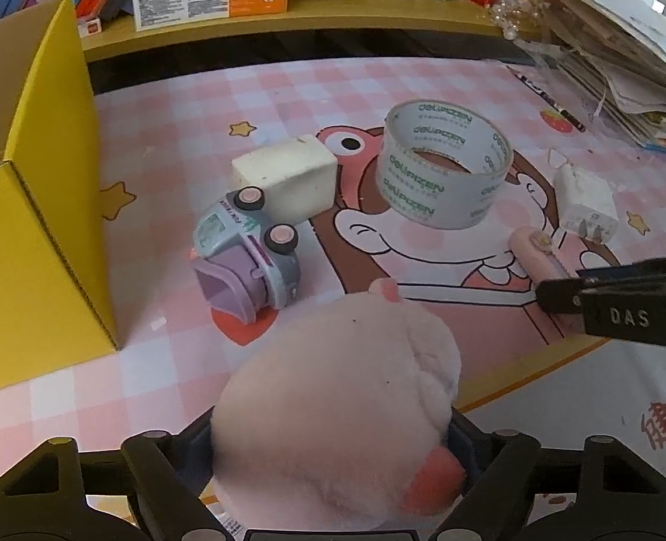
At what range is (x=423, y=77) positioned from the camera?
0.39 m

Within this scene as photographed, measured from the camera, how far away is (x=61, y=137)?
6.47 inches

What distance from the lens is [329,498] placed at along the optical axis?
97mm

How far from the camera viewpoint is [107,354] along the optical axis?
188 mm

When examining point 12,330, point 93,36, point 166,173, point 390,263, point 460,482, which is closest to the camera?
point 460,482

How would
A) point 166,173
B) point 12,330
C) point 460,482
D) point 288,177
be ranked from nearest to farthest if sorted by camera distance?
point 460,482 < point 12,330 < point 288,177 < point 166,173

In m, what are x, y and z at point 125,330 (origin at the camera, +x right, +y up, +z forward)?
(-0.103, -0.028, 0.198)

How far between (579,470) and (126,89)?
406 millimetres

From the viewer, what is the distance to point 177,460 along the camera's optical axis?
9.4 cm

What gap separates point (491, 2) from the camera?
1.539 ft

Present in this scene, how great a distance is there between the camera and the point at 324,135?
0.31 metres

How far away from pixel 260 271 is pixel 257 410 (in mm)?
88

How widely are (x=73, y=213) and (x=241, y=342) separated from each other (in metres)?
0.10

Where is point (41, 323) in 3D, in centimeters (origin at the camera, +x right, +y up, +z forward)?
(-12.1, -1.9, 15.1)

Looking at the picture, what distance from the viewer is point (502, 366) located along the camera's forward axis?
0.679 ft

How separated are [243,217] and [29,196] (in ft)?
0.33

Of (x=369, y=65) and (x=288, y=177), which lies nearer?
(x=288, y=177)

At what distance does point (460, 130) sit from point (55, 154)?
0.25m

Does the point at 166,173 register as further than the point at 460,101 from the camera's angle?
No

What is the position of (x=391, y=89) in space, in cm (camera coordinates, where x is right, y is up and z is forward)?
(5.1, 16.3, 36.5)

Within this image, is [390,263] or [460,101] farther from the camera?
[460,101]

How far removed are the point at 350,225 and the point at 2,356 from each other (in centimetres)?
19.9

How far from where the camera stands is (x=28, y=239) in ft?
0.40
